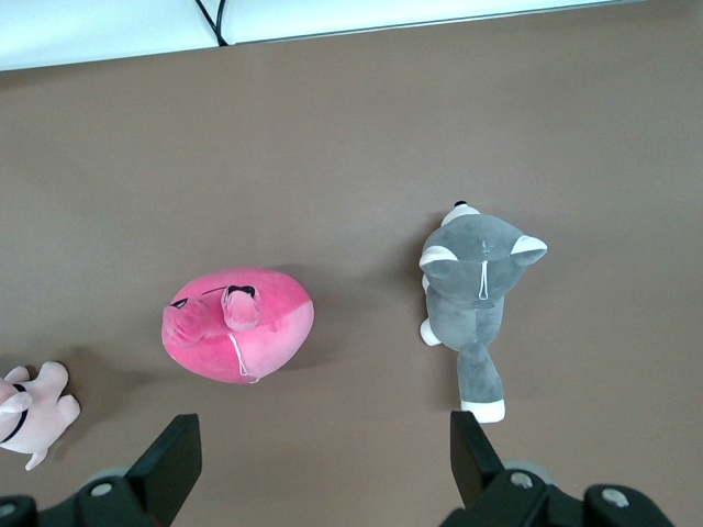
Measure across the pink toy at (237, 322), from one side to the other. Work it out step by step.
Actual span ~ 13.8 cm
Edge pixels: (237, 268), (237, 382)
Span in the image = 382 - 268 = 114 px
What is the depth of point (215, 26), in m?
0.600
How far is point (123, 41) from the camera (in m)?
0.600
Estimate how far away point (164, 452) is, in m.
0.121
